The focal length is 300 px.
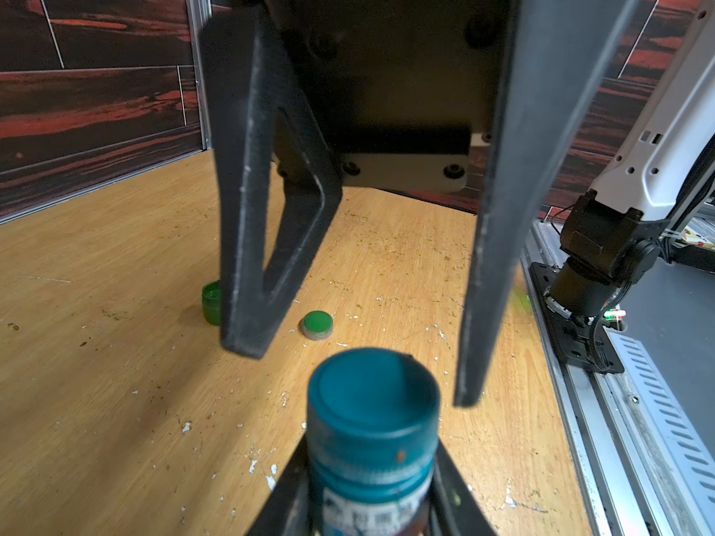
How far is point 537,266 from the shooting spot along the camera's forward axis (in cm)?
49.5

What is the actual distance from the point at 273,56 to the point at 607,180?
0.38m

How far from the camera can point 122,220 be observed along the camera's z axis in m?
0.44

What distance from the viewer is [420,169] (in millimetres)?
111

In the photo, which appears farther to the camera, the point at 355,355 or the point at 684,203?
the point at 684,203

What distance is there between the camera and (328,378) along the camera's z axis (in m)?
0.07

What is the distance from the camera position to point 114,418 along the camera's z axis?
23.5 cm

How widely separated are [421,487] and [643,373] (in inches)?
17.22

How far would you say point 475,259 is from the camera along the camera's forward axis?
6.5cm

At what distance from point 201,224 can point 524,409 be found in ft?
1.58

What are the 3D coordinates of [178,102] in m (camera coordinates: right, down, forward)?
(-0.378, -0.329, 0.648)

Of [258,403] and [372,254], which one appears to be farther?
[372,254]

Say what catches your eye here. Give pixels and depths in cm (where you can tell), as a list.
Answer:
- small teal paint jar (370, 496): 6.2 cm
- loose green lid (317, 324): 32.5 cm
- small green jar (211, 303)

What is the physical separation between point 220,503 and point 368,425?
0.21m

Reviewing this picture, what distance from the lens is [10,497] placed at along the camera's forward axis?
0.19m

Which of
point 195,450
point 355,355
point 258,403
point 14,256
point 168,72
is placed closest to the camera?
point 355,355

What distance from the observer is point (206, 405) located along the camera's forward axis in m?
0.25

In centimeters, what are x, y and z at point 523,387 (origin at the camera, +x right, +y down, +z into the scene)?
(17.7, 11.9, 31.5)
